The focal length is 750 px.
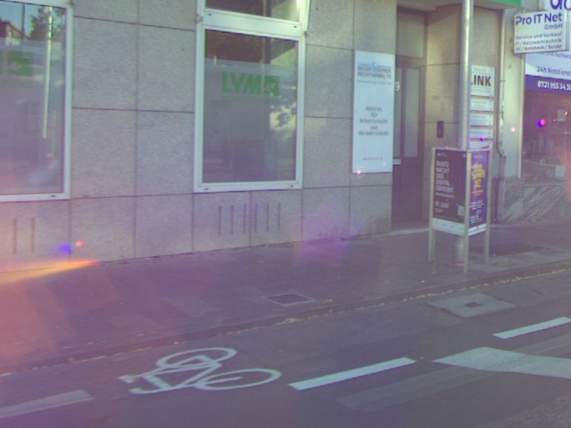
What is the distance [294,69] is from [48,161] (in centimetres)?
310

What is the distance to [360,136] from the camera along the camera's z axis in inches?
387

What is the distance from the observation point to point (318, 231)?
9621 millimetres

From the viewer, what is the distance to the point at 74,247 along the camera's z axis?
7913mm

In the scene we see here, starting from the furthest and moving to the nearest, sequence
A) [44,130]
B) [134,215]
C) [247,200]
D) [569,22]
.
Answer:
[569,22], [247,200], [134,215], [44,130]

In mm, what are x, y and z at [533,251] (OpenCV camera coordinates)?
(3016, 462, 8861)

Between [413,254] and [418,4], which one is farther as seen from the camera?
[418,4]

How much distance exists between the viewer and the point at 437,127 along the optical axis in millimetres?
11335

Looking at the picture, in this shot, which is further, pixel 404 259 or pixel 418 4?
pixel 418 4

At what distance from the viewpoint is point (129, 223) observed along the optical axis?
8.19 metres

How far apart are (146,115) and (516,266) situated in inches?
167

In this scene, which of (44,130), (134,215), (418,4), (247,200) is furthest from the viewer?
(418,4)

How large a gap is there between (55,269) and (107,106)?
5.26ft

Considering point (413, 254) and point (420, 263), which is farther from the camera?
point (413, 254)

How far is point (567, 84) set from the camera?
12440 mm

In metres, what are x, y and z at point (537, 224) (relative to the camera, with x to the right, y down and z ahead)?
(3.89, 0.18, 11.21)

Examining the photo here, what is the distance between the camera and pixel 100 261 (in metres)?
8.00

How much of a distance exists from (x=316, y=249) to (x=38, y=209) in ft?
9.74

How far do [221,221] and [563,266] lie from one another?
3943 millimetres

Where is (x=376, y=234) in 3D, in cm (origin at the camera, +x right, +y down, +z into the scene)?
(123, 27, 1002)

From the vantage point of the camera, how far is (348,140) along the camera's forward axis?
31.9 ft

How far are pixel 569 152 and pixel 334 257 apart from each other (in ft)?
28.3

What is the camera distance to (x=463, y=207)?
7.82 meters
